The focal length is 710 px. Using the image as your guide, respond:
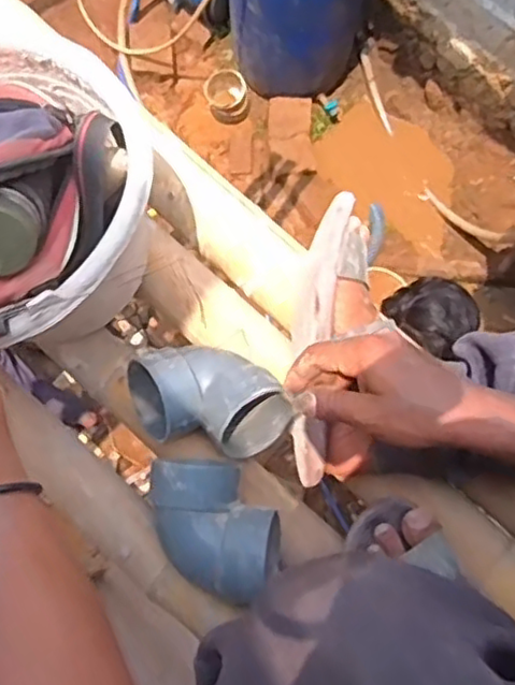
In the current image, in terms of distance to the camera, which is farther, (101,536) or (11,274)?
(101,536)

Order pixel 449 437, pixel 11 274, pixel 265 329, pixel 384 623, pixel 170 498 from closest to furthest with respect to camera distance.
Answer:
pixel 384 623, pixel 449 437, pixel 11 274, pixel 170 498, pixel 265 329

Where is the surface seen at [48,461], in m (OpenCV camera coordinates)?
(-0.197, 0.112, 0.664)

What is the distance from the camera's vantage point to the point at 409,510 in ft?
2.097

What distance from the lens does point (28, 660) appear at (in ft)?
1.129

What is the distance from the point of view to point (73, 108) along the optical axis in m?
0.618

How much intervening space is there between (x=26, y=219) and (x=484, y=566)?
485 mm

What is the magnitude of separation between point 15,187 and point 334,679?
0.388 metres

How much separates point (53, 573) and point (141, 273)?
0.400 m

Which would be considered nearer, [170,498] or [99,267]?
[99,267]

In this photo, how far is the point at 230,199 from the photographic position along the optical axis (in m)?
0.725

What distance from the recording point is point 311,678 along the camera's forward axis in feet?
0.786

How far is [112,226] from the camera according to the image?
1.749ft

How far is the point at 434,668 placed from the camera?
0.233 meters

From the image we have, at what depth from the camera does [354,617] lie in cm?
25.2

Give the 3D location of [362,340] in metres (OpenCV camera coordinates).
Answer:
(0.070, -0.001, 0.475)

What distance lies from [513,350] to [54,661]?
414 mm

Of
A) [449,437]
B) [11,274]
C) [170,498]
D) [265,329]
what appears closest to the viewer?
[449,437]

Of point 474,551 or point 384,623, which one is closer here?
point 384,623

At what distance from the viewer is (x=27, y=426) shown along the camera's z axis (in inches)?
26.26

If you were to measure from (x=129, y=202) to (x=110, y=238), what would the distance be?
0.031 m

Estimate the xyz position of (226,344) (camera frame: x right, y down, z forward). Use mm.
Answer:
(-31, 1, 702)

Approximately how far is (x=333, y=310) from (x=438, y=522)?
8.47 inches
